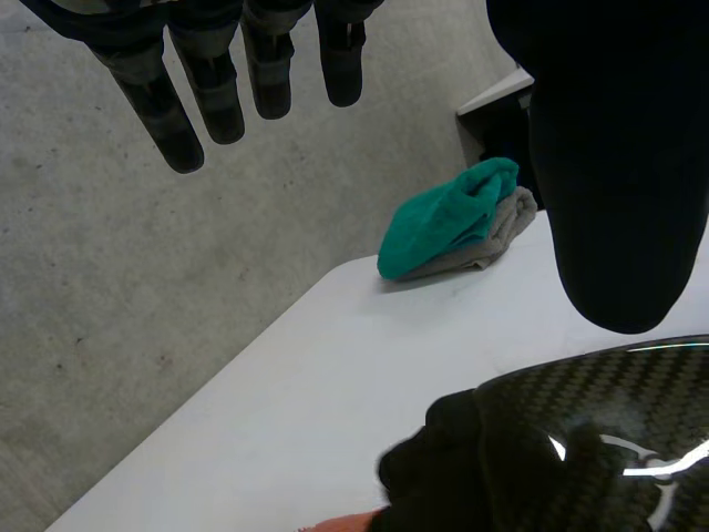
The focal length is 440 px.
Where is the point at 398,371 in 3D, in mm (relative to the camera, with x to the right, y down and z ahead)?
(46, 109, 467)

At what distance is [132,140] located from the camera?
68.0 centimetres

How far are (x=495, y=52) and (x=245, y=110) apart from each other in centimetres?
182.0

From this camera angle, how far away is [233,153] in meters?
0.827

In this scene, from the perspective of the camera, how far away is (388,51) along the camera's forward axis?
4.420 ft

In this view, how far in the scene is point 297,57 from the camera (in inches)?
40.06

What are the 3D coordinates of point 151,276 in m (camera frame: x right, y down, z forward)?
(-0.314, 0.010, 0.665)

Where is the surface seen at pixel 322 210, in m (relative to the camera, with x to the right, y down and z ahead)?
(-0.075, -0.136, 0.994)

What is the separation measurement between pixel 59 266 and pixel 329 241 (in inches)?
21.27

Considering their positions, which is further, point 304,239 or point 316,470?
point 304,239

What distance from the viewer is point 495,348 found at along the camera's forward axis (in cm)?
42.6

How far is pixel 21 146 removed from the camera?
0.564 metres

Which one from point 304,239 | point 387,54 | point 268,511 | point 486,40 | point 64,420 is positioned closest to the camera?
point 268,511

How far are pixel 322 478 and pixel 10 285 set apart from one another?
456 mm

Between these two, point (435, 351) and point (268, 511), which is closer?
point (268, 511)

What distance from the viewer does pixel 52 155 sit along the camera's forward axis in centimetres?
58.9

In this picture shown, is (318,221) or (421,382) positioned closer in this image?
(421,382)

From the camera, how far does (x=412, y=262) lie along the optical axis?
622 mm

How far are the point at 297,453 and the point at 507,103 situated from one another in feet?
5.225

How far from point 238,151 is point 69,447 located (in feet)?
1.825

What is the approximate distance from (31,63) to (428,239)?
1.946 ft

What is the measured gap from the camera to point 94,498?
1.728 feet

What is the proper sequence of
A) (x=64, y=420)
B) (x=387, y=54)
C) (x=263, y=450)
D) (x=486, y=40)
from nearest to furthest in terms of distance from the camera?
(x=263, y=450), (x=64, y=420), (x=387, y=54), (x=486, y=40)
